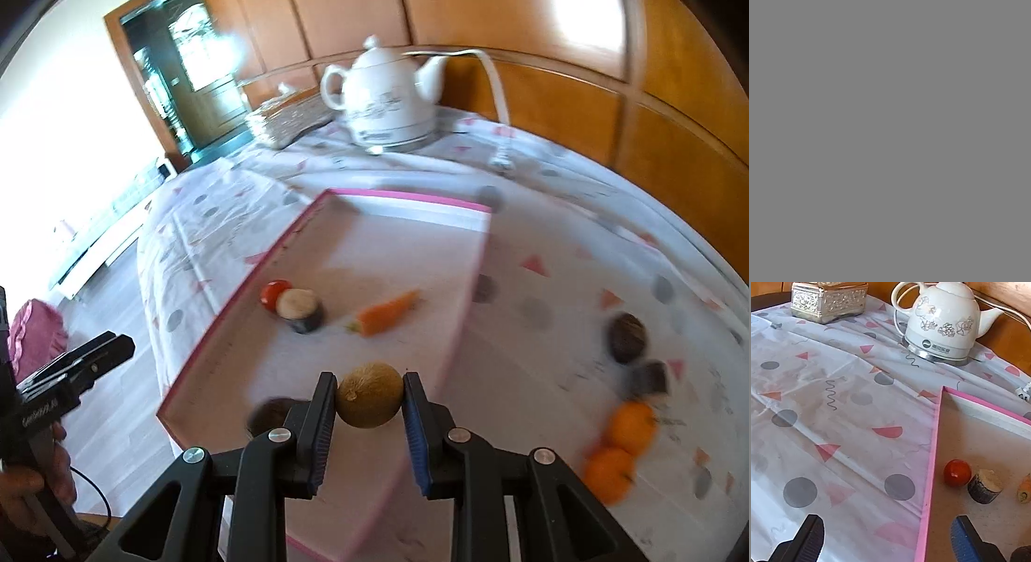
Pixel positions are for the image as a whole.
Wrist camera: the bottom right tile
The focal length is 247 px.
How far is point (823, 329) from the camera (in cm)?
46.4
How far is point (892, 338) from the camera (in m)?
0.506
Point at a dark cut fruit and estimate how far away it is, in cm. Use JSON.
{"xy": [985, 486], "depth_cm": 22.7}
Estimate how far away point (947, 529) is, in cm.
21.4
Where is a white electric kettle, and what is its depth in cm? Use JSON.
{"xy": [944, 329], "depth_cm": 42.1}
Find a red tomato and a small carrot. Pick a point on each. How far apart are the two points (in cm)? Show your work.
Red tomato: pixel (957, 472), depth ≈ 23.8 cm
Small carrot: pixel (1026, 489), depth ≈ 24.5 cm
Difference across the image ≈ 8.9 cm
Depth difference = 24.5 - 23.8 = 0.7 cm
Total distance = sqrt(difference across the image^2 + depth difference^2) = sqrt(8.9^2 + 0.7^2) = 8.9 cm
